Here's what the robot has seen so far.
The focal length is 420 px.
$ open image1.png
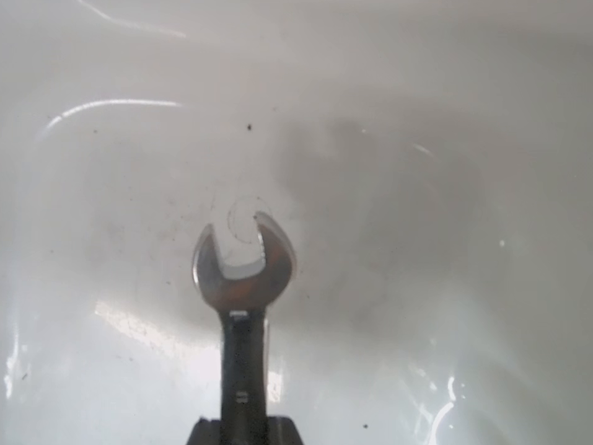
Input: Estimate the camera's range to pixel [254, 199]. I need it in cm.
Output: 10.9 cm
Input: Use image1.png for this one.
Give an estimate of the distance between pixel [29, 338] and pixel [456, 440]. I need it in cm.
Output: 13.1 cm
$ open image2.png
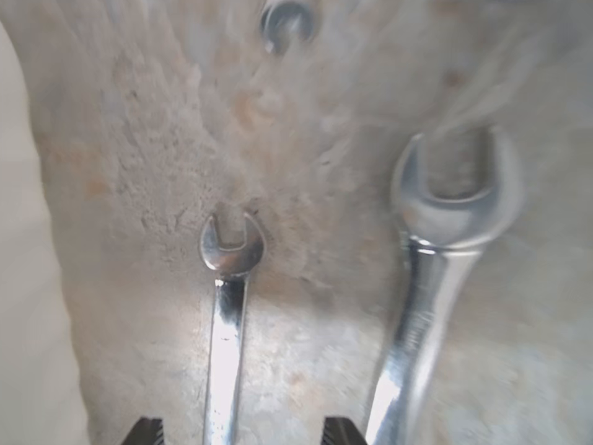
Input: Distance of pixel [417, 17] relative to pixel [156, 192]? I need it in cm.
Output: 8.6 cm
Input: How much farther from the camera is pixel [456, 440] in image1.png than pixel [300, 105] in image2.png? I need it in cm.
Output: 2.4 cm
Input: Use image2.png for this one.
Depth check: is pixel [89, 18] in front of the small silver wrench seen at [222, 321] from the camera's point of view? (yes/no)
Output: Yes
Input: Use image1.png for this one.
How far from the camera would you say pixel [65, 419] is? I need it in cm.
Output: 12.2 cm
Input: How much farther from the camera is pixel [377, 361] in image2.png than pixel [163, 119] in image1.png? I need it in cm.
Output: 3.5 cm
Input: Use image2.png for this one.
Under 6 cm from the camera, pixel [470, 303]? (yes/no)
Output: No
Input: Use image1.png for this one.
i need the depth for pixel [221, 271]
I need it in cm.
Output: 11.5 cm
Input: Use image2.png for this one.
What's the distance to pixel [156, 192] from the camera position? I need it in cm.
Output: 12.2 cm
